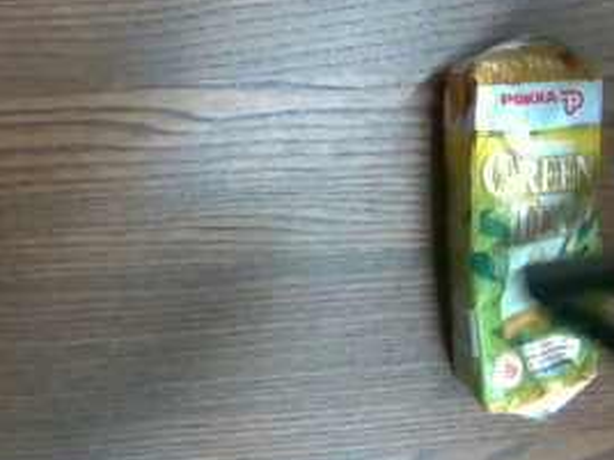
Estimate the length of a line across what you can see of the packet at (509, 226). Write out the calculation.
Real size ≈ 5.5 cm
Opposite edges: (447, 226), (596, 226)
Size in the image = 596 − 447 = 149 px
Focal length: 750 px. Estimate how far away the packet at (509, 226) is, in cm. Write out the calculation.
Distance from the camera = focal length × real size ÷ size in the image = 750 × 5.5 ÷ 149 = 27.7 cm
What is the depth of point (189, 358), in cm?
30.6
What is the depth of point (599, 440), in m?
0.335
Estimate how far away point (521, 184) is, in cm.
26.5
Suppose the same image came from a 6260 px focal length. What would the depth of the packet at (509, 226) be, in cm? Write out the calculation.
Distance from the camera = focal length × real size ÷ size in the image = 6260 × 5.5 ÷ 149 = 231.1 cm
